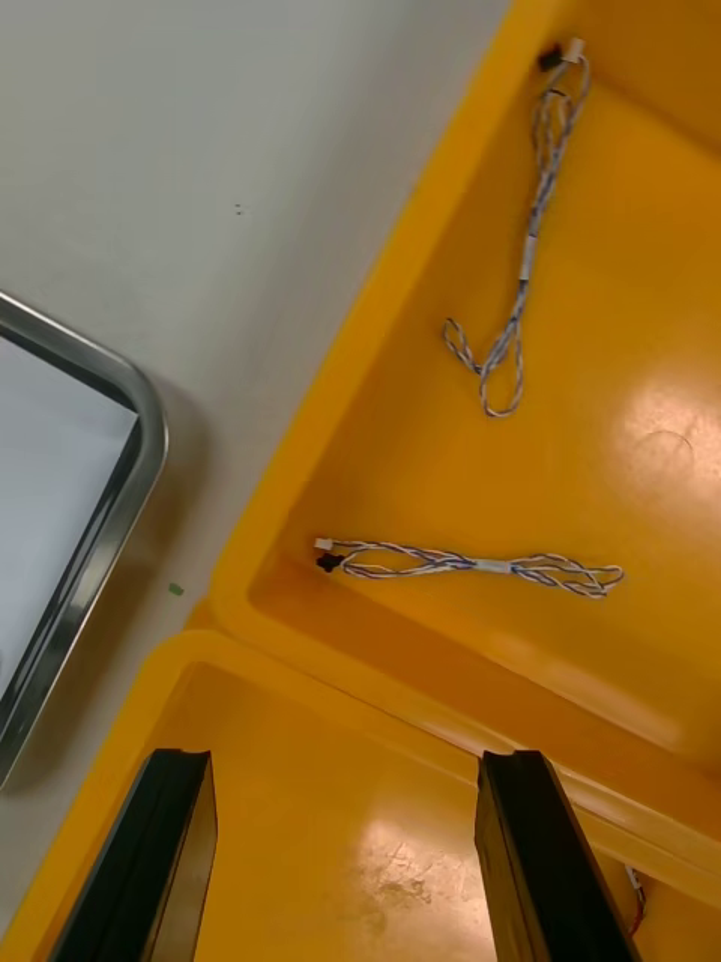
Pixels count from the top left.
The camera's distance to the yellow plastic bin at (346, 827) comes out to 0.337 m.
